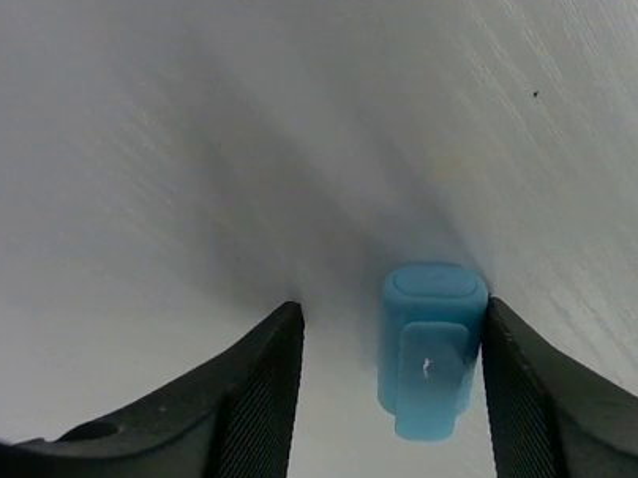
**Would the spot at x=430, y=182 be farther from the viewpoint than the table at x=589, y=43? (Y/N)**
Y

**How far is the spot at x=455, y=218 from where the picture was taken? Give it in cm. Tell me briefly.**
13.0 cm from the camera.

**Work out how far the spot at x=174, y=240 is from the camera's viewpoint. Give it in cm. Tell me briefly.**
That's 14.2 cm.

**What is the depth value of the spot at x=161, y=188? Give it in cm. Tell me briefly.**
13.3 cm, roughly.

**Give me the range from the camera to the spot at x=556, y=392. Give it in cm. Tell me briefly.**
About 9.0 cm from the camera.

